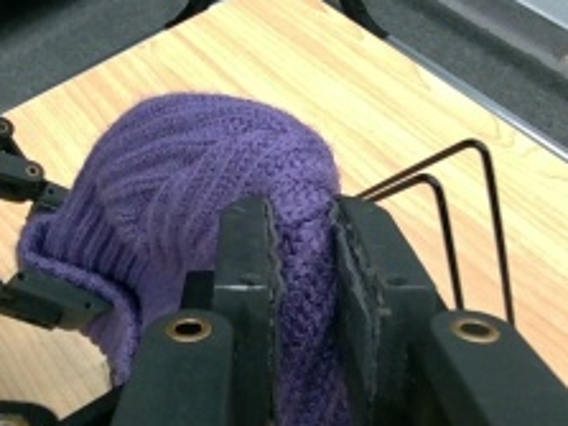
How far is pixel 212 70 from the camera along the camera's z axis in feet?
1.599

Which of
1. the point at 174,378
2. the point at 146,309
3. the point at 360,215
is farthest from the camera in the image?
the point at 146,309

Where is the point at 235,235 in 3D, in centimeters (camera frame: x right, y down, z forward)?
(-0.8, 0.4, 9.2)

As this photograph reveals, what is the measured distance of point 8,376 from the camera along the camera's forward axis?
0.331 m

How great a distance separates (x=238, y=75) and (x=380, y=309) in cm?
43.1

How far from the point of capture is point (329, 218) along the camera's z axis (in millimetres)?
112

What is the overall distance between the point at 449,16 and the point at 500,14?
0.406 feet

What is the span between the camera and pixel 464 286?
373 mm

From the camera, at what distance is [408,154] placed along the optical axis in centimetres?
43.4

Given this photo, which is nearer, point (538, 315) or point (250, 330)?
point (250, 330)

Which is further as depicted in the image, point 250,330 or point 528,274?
point 528,274

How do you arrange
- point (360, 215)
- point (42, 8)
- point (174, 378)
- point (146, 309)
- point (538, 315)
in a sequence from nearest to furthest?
point (174, 378)
point (360, 215)
point (146, 309)
point (538, 315)
point (42, 8)

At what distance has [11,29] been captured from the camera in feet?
4.932

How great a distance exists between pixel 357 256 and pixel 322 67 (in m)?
0.422

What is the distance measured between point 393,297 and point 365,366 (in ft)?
0.040

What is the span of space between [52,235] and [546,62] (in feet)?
4.638

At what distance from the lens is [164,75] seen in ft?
1.586

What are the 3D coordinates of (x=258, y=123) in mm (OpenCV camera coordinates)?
(-7, -22, 138)

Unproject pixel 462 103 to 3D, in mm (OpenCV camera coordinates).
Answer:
(147, -91, 468)

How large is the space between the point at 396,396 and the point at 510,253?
13.31 inches

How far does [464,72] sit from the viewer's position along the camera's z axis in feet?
4.425

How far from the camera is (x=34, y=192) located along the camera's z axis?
22.5cm

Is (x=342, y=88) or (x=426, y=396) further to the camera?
(x=342, y=88)
